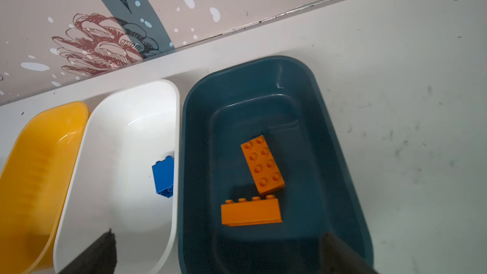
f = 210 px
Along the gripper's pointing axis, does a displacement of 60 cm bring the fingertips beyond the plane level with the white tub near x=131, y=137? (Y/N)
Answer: Y
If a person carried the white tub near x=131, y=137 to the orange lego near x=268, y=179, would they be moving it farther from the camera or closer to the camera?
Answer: closer
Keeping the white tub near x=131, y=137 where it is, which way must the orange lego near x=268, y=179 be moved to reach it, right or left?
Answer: left
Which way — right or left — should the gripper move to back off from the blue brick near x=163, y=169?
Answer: right
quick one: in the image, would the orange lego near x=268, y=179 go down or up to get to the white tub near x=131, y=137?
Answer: up
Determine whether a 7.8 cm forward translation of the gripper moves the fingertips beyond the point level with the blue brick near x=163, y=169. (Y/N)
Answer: N
